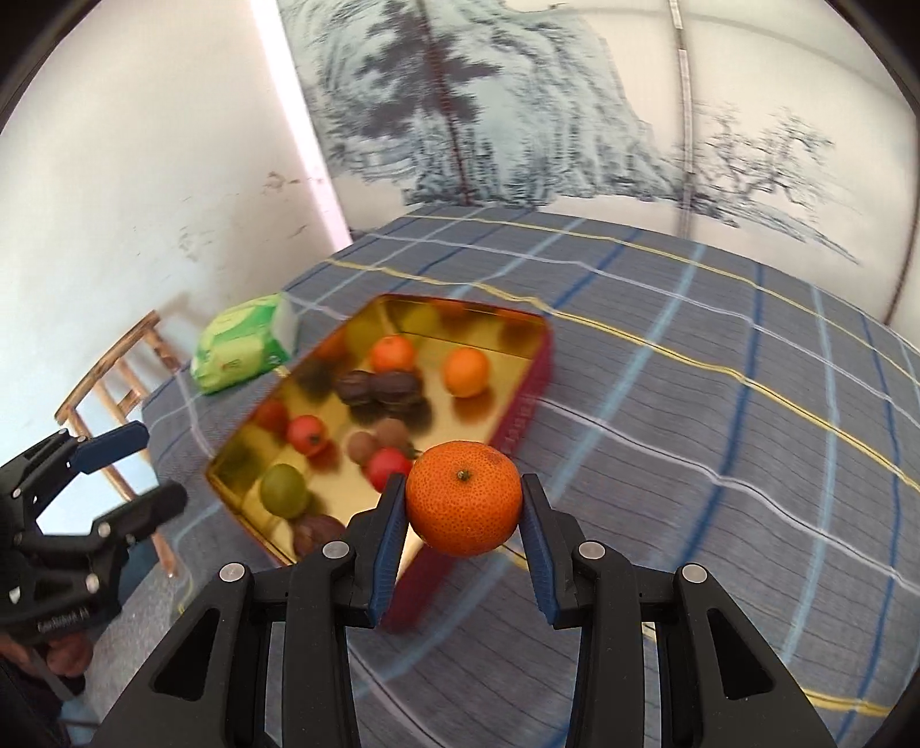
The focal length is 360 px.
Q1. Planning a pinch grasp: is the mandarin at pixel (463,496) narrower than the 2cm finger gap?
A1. Nope.

